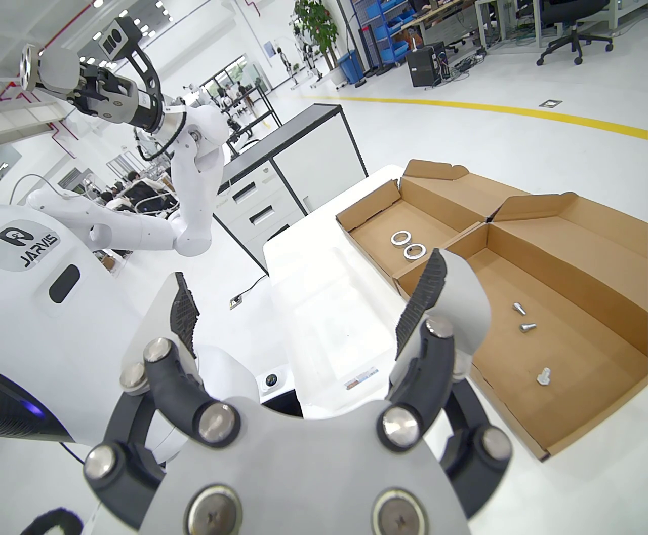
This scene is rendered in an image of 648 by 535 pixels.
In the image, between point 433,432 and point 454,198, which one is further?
point 454,198

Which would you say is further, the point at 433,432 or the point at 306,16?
the point at 306,16

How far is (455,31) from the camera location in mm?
3156

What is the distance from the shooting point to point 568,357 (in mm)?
316

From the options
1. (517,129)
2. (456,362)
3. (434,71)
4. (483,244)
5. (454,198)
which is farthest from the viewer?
(434,71)

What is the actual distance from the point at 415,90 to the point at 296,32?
2.30 m

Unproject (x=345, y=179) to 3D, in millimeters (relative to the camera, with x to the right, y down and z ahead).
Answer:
(152, -371, 1097)

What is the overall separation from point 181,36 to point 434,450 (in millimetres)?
6273

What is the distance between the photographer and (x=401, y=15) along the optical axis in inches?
136.23

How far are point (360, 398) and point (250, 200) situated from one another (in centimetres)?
85.6

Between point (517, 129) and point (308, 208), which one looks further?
point (517, 129)

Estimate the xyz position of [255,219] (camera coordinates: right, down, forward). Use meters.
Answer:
(-0.254, -0.185, 1.100)

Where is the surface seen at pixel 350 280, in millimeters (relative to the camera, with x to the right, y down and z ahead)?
(97, 52, 625)

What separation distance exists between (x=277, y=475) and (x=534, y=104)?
299.4 cm

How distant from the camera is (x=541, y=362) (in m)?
0.33

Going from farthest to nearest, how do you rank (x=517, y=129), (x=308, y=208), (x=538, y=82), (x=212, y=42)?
(x=212, y=42)
(x=538, y=82)
(x=517, y=129)
(x=308, y=208)

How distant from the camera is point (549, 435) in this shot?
275mm

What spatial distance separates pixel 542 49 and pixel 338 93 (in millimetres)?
3249

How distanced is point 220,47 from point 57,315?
5.81m

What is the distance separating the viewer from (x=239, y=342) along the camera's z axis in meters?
1.80

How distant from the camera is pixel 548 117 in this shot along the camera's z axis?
168.1 centimetres

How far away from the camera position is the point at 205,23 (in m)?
4.06

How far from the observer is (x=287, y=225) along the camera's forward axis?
1154 mm
